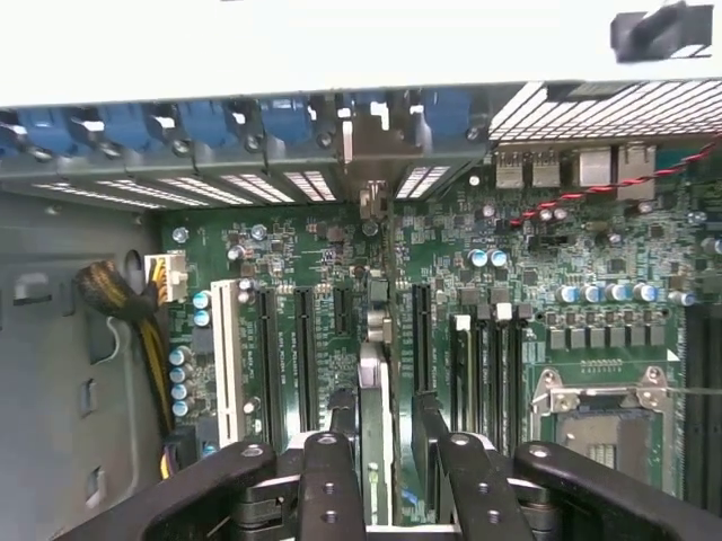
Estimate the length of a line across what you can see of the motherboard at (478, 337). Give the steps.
Physical size ≈ 27.7 cm
Edges: (169, 370), (693, 315)
Size in the image = √((693 − 169)² + (370 − 315)²) = 527 px
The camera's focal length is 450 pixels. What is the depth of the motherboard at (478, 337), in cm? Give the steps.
Depth = focal length × physical size ÷ size in the image = 450 × 27.7 ÷ 527 = 23.7 cm
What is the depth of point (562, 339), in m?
0.23
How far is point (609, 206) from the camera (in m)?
0.23
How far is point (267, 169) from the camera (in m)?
0.13
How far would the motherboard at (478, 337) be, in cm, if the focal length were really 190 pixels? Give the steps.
Depth = focal length × physical size ÷ size in the image = 190 × 27.7 ÷ 527 = 10.0 cm
